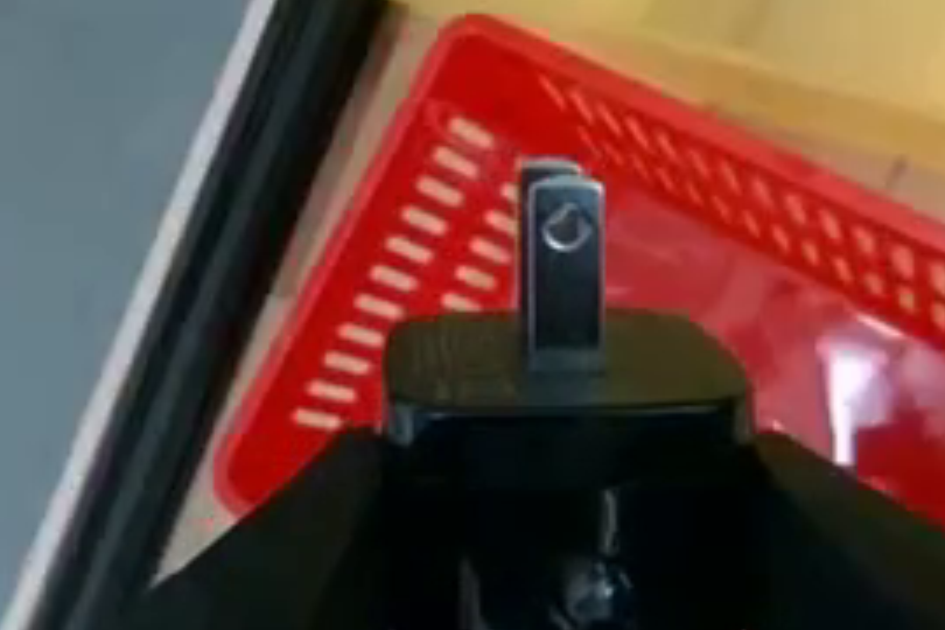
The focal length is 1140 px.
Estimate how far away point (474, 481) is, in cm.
9.3
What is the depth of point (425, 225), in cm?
24.6
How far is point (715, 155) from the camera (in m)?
0.200
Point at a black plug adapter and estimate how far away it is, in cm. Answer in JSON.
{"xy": [565, 540], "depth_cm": 9.4}
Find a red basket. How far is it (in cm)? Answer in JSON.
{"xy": [883, 407], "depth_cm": 22.2}
